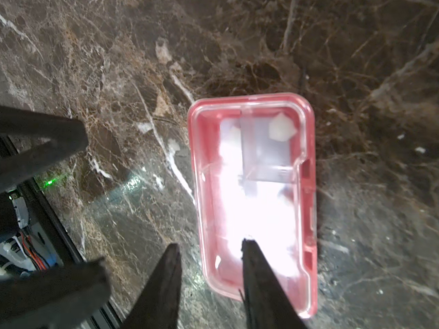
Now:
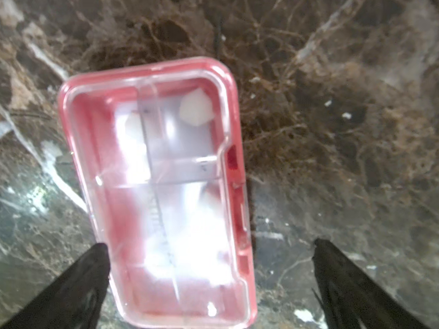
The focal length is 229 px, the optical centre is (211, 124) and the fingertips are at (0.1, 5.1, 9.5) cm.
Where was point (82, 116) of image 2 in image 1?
[201, 125]
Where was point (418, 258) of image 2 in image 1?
out of view
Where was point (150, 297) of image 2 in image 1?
[229, 267]
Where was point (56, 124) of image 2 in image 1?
[179, 128]
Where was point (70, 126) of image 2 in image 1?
[193, 131]
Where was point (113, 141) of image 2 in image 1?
[218, 144]
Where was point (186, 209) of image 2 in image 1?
[265, 202]
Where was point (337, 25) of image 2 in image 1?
[412, 71]
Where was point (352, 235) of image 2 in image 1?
[424, 267]
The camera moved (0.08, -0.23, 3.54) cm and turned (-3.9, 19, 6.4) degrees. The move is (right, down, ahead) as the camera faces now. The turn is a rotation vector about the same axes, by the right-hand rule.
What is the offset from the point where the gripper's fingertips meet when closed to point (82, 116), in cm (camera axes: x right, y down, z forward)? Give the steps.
Same point in image 1: (201, 125)
Lens distortion: small
Corrected for the turn = (201, 125) rotated by (3.9, -19, -6.4) degrees = (120, 114)
Shift in x = 120 − 82 = 38 px
Pixels from centre = 120 − 211 = -91 px
Depth = (focal length × move right − pixels from centre × move ahead) ÷ shift = (229 × 0.08 − (-91) × 3.54) ÷ 38 = (18.32 − (-322.14)) ÷ 38 = 340.46 ÷ 38 = 9.0 cm
Right of the camera = (x − centre x) × depth ÷ focal length = (82 − 211) × 9.0 ÷ 229 = -5.1 cm
Down from the camera = (y − centre y) × depth ÷ focal length = (116 − 124) × 9.0 ÷ 229 = -0.3 cm
From the fingertips = (right, down, depth) − fingertips = (-5.1, -0.3, 9.0) − (0.1, 5.1, 9.5) = (-5.2, -5.4, -0.5) cm
Between the fingers? no
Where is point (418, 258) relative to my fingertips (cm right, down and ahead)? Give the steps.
Same point in image 1: out of view, so can't triangulate
Estimated depth ≈ 10.7 cm
Right of the camera ≈ 9.7 cm
Down from the camera ≈ 5.9 cm
From the fingertips = (right, down, depth) − fingertips = (9.7, 5.9, 10.7) − (0.1, 5.1, 9.5) = (9.6, 0.8, 1.2) cm
Between the fingers? no
